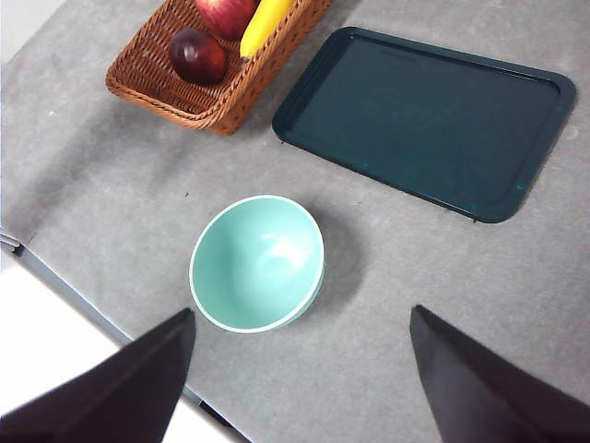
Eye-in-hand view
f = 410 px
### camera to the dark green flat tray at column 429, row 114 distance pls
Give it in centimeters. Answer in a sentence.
Looking through the camera, the dark green flat tray at column 429, row 114 is about 41.2 cm away.

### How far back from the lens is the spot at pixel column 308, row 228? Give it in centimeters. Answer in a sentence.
The camera is separated from the spot at pixel column 308, row 228 by 35.2 cm.

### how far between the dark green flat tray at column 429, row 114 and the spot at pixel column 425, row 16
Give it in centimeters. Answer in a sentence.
The actual distance between the dark green flat tray at column 429, row 114 and the spot at pixel column 425, row 16 is close to 13.8 cm.

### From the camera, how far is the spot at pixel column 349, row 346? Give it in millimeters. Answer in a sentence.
The z-distance from the camera to the spot at pixel column 349, row 346 is 348 mm.

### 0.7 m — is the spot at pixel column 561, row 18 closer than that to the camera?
Yes.

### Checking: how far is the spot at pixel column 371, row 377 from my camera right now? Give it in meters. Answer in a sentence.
The spot at pixel column 371, row 377 is at a depth of 0.333 m.

